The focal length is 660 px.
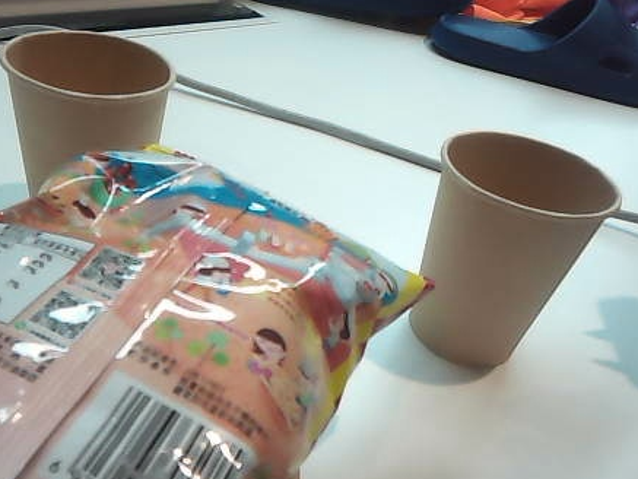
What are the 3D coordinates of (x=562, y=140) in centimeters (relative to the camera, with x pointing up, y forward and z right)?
(8.4, 58.1, 20.8)

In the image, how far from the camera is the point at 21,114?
0.28m

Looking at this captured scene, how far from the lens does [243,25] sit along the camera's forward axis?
67.4 centimetres

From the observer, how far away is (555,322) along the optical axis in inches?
14.27

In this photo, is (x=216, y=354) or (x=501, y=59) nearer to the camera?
(x=216, y=354)

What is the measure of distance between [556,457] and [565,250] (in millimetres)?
87

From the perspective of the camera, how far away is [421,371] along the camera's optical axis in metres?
0.31

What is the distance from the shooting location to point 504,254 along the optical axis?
0.900ft

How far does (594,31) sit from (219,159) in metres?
0.45

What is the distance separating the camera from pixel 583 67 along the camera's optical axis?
0.69 meters

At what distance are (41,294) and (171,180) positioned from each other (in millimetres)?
65

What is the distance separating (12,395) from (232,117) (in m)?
0.39

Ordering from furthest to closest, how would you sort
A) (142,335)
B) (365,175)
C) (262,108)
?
(262,108) → (365,175) → (142,335)

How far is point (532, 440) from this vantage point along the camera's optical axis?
0.29 metres

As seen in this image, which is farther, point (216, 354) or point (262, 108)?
point (262, 108)

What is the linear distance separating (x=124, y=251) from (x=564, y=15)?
69.9 cm

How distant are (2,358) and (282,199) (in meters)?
0.29

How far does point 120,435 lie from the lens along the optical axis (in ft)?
0.42

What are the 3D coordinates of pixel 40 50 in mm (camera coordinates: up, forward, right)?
(89, 306, -131)

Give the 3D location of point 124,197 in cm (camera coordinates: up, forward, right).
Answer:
(1.3, 19.8, -5.9)

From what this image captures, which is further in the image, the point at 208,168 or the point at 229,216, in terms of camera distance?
the point at 208,168

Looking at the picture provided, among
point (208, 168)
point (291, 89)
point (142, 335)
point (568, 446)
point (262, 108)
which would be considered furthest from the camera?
point (291, 89)

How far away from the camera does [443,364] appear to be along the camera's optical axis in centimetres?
31.6
